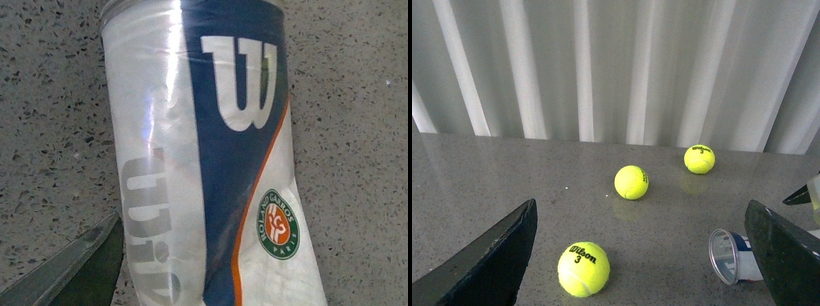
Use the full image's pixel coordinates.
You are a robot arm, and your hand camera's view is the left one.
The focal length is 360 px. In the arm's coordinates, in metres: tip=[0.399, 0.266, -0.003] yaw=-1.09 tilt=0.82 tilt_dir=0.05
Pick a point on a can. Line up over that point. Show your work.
Can: at (220, 195)
Where the gripper would land: (232, 223)
Gap right in the image ≈ -0.007 m
Gap up in the image ≈ 0.008 m
Image right, in the arm's axes = (cos(yaw), sin(yaw)) = (cos(-1.09), sin(-1.09)) = (0.462, -0.887)
Image up, in the arm's axes = (-sin(yaw), cos(yaw)) = (0.887, 0.462)
Move = gap right * image right + gap up * image up = -0.007 * (0.462, -0.887) + 0.008 * (0.887, 0.462) = (0.004, 0.010) m
Target = tip + move = (0.399, 0.266) + (0.004, 0.010) = (0.403, 0.276) m
Distance to move = sqrt(0.004^2 + 0.010^2) = 0.011 m
Lined up already (within 0.02 m)? 0.011 < 0.02, so yes
